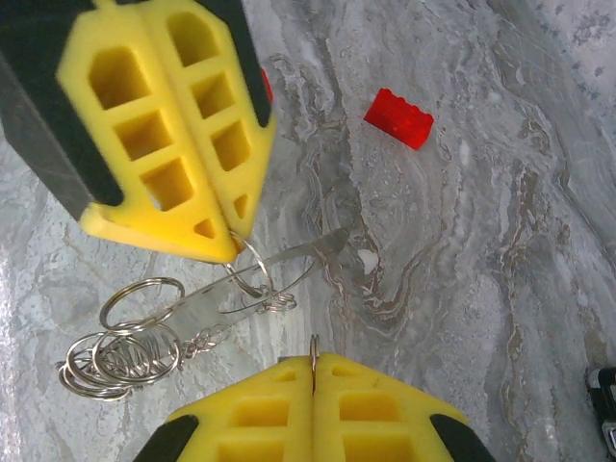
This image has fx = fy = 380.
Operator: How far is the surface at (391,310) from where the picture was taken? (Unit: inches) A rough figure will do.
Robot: 12 inches
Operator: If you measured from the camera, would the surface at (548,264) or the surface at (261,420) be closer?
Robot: the surface at (261,420)
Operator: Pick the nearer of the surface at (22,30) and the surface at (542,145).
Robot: the surface at (22,30)
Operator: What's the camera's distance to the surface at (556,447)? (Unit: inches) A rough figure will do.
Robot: 12 inches
